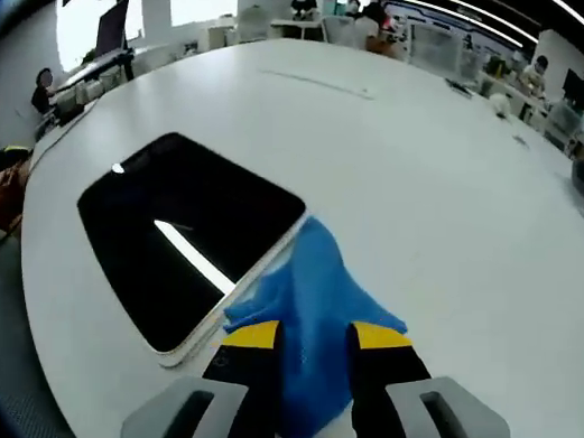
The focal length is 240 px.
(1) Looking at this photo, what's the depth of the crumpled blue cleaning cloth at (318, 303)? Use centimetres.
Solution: Looks like 10.6 cm.
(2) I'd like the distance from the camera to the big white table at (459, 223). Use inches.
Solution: Approximately 7.2 in.
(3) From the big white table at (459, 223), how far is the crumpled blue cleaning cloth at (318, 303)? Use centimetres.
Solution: Roughly 16.8 cm.
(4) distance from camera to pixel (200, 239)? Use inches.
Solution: It's about 6.4 in away.
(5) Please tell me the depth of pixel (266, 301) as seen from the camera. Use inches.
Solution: Somewhere near 5.0 in.
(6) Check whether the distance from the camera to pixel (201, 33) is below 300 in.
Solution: Yes.
